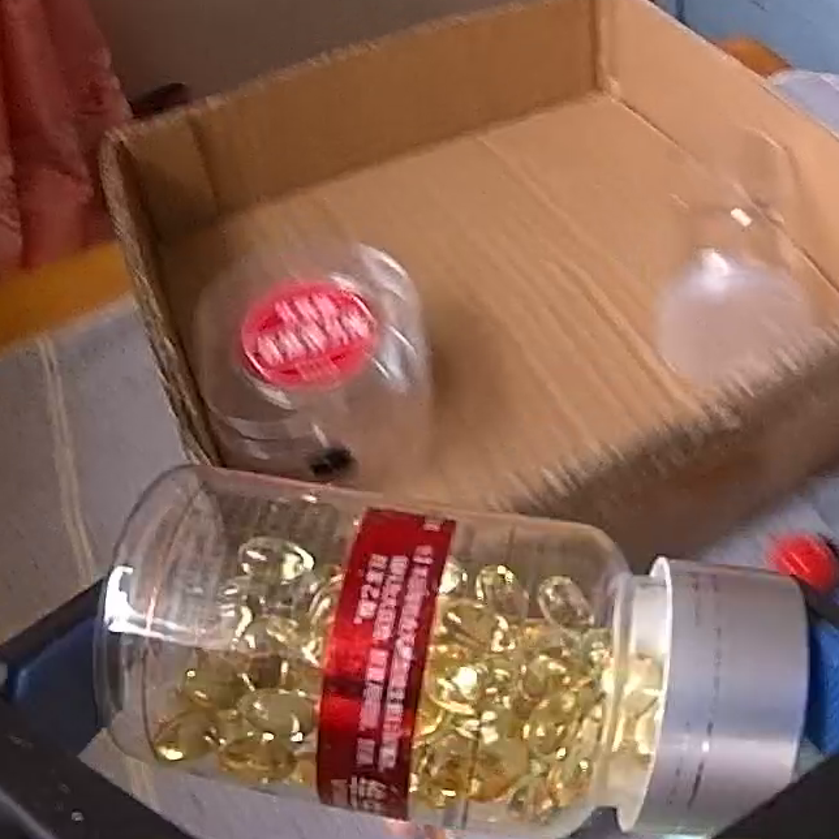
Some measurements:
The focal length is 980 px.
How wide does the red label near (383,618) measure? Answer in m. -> It measures about 0.01 meters.
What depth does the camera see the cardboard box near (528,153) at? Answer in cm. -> It's 46 centimeters away.
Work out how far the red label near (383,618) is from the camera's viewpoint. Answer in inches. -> Around 4 inches.
